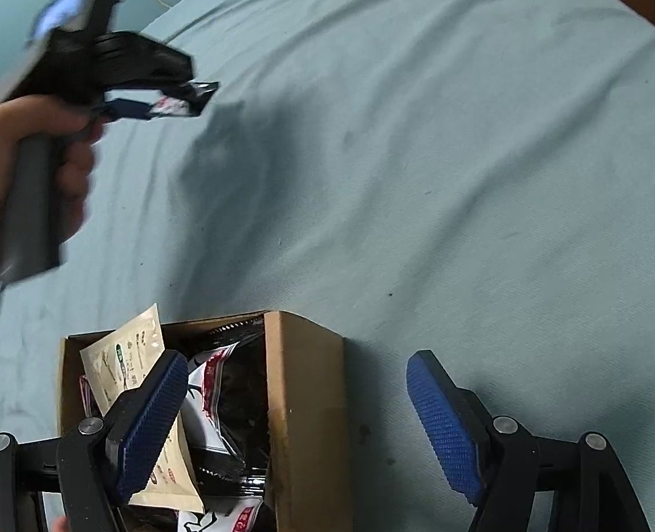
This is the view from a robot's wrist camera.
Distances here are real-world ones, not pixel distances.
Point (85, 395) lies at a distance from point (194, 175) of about 197 mm.
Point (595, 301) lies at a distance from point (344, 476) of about 142 mm.
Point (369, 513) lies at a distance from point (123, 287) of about 254 mm.
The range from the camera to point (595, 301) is 129 mm.
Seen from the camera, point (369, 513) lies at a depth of 137 mm.
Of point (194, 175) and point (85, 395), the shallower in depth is point (85, 395).
